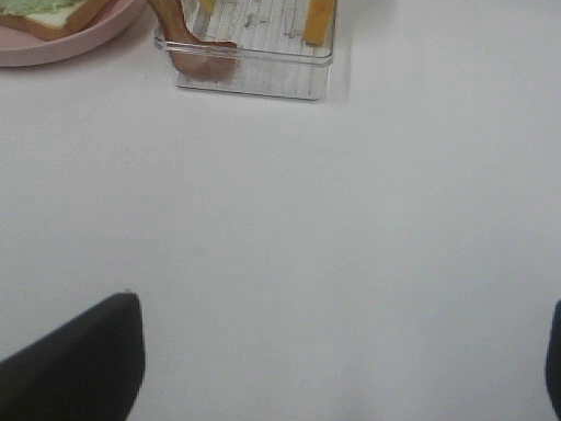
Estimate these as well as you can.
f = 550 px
Prompt: If I'm the end effector, what's the offset to the plate at (23, 48) from my fingertips (cm)? Use signs: + is right and up and forward.
Response: (-23.5, 2.6, 32.4)

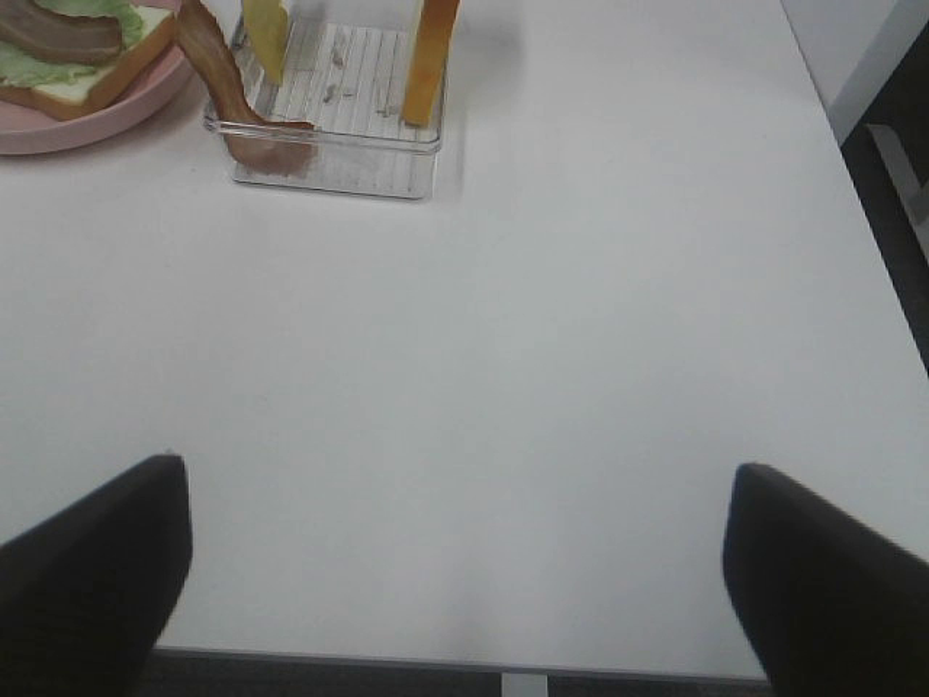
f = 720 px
Prompt: If I'm the end effector, what's the offset to the plate at (31, 131) from my fingertips (cm)? Positive means right and up and forward.
Response: (-23.6, 2.6, 32.5)

